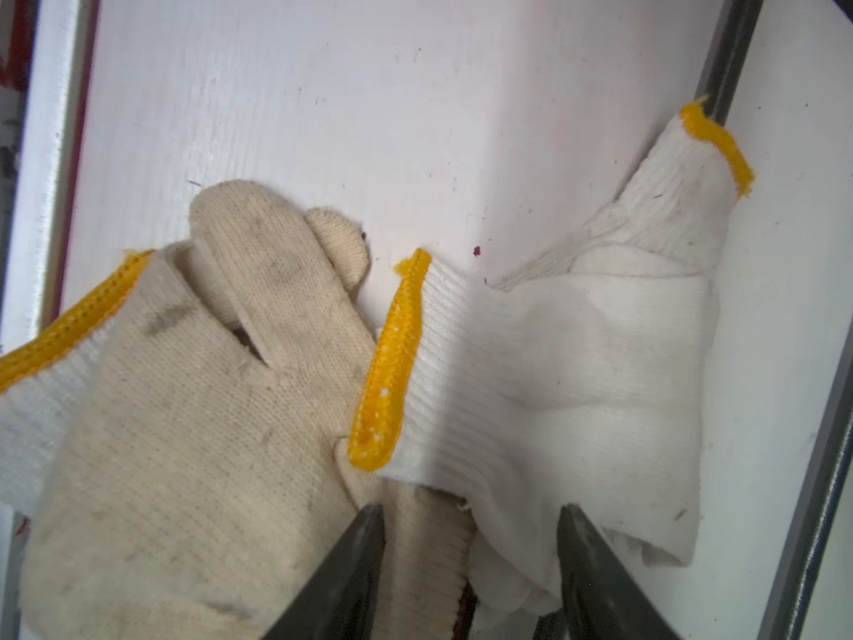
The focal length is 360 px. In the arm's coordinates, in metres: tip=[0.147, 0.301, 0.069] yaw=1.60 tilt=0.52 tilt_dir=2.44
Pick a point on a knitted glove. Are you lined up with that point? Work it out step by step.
Knitted glove: pixel (194, 512)
Spot straight below the gripper: (443, 473)
Error right in the picture ≈ -0.067 m
Error up in the picture ≈ 0.004 m
Picture right, in the arm's axes = (cos(yaw), sin(yaw)) = (cos(1.60), sin(1.60)) = (-0.029, 1.000)
Picture up, in the arm's axes = (-sin(yaw), cos(yaw)) = (-1.000, -0.029)
Move = error right × picture right + error up × picture up = -0.067 × (-0.029, 1.000) + 0.004 × (-1.000, -0.029) = (-0.002, -0.067) m
Goal = tip + move = (0.147, 0.301) + (-0.002, -0.067) = (0.145, 0.234) m
Distance to move = √((-0.002)² + (-0.067)²) = 0.067 m
Lined up (within 0.02 m)? 0.067 ≥ 0.02, so no
